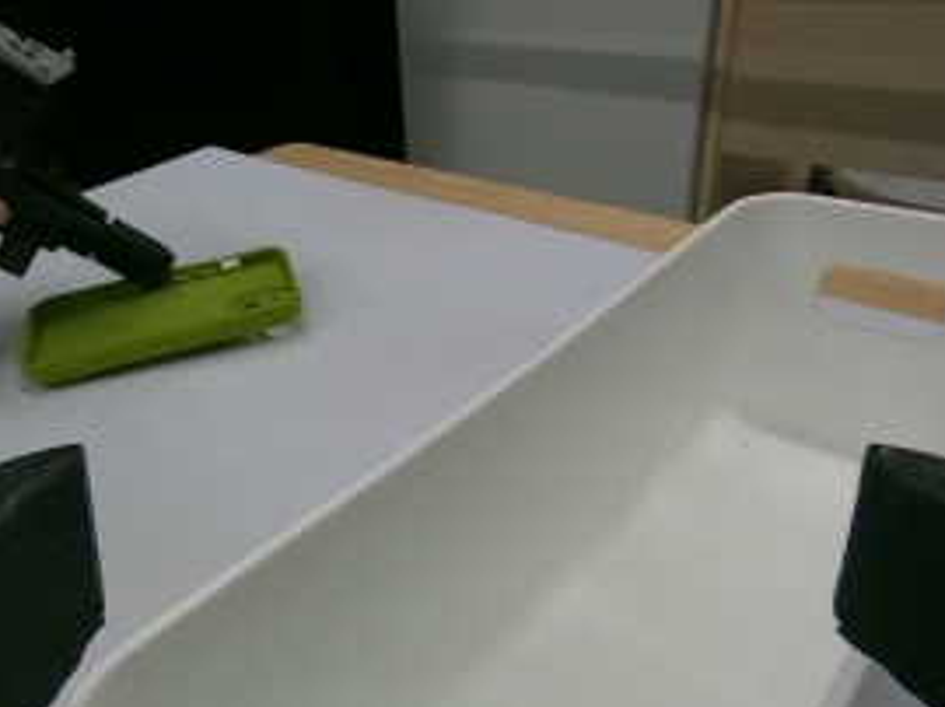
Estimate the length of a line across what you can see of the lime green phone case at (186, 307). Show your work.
Real size ~ 15.0 cm
Edge pixels: (19, 349), (294, 280)
Size in pixels = sqrt((294 - 19)**2 + (349 - 280)**2) = 284 px
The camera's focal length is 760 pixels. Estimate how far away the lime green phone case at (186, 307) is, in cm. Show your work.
Distance from the camera = focal length * real size / size in pixels = 760 * 15.0 / 284 = 40.1 cm
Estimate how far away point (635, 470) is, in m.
0.27
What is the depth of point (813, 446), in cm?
29.2
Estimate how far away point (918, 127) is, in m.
1.22
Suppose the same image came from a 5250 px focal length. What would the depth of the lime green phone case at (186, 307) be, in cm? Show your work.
Distance from the camera = focal length * real size / size in pixels = 5250 * 15.0 / 284 = 277.3 cm
